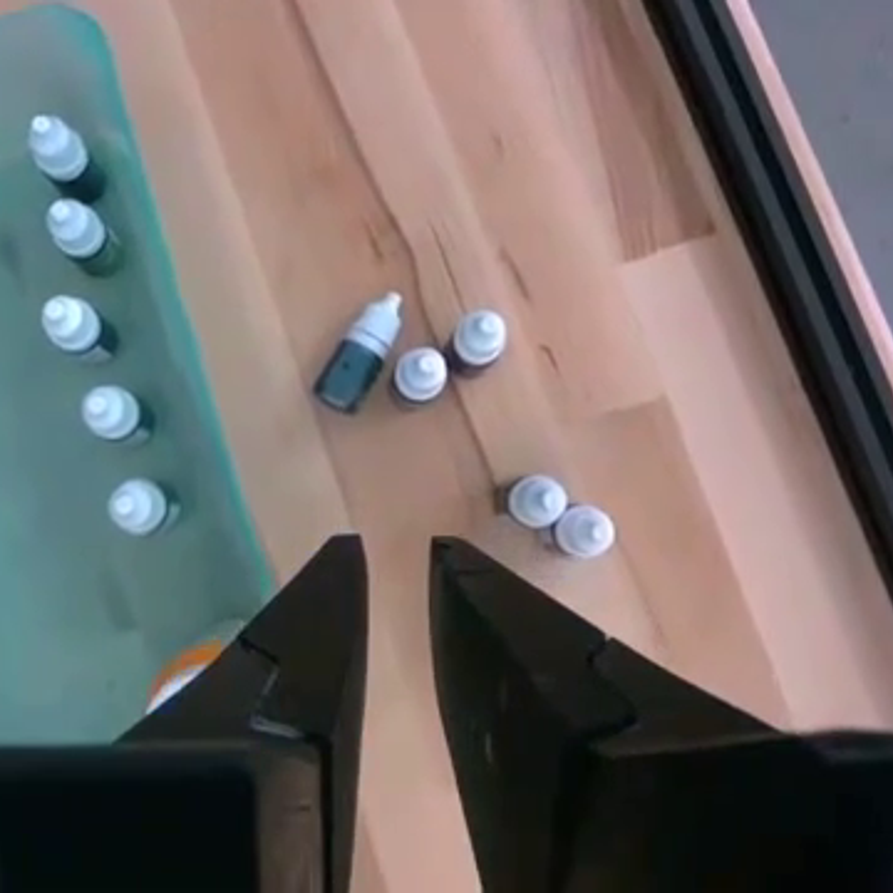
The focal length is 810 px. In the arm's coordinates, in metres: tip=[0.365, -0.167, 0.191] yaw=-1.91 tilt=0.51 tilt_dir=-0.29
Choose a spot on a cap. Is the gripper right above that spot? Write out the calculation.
Cap: at (60, 157)
Where the gripper would land: (378, 570)
Offset right in the picture ~ -0.112 m
Offset up in the picture ~ 0.144 m
Picture right, in the arm's axes = (cos(yaw), sin(yaw)) = (cos(-1.91), sin(-1.91)) = (-0.333, -0.943)
Picture up, in the arm's axes = (-sin(yaw), cos(yaw)) = (0.943, -0.333)
Move = offset right * picture right + offset up * picture up = -0.112 * (-0.333, -0.943) + 0.144 * (0.943, -0.333) = (0.173, 0.058) m
Target = tip + move = (0.365, -0.167) + (0.173, 0.058) = (0.538, -0.109) m
Length of the move = sqrt(0.173**2 + 0.058**2) = 0.182 m
Lined up (within 0.02 m)? 0.182 >= 0.02, so no
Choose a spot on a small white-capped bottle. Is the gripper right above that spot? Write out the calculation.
Small white-capped bottle: at (78, 231)
Where the gripper would land: (378, 570)
Offset right in the picture ~ -0.104 m
Offset up in the picture ~ 0.116 m
Picture right, in the arm's axes = (cos(yaw), sin(yaw)) = (cos(-1.91), sin(-1.91)) = (-0.333, -0.943)
Picture up, in the arm's axes = (-sin(yaw), cos(yaw)) = (0.943, -0.333)
Move = offset right * picture right + offset up * picture up = -0.104 * (-0.333, -0.943) + 0.116 * (0.943, -0.333) = (0.144, 0.059) m
Target = tip + move = (0.365, -0.167) + (0.144, 0.059) = (0.509, -0.108) m
Length of the move = sqrt(0.144**2 + 0.059**2) = 0.156 m
Lined up (within 0.02 m)? 0.156 >= 0.02, so no
